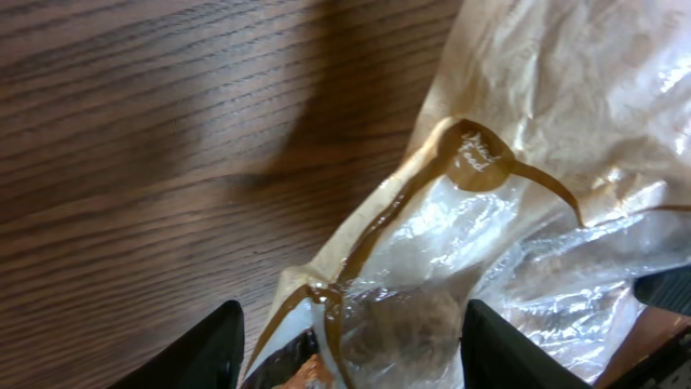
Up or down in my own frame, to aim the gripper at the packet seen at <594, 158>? down
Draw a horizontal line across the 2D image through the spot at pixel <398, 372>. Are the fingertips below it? no
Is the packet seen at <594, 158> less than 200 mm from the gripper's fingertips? no
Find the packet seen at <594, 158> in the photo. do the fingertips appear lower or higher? lower
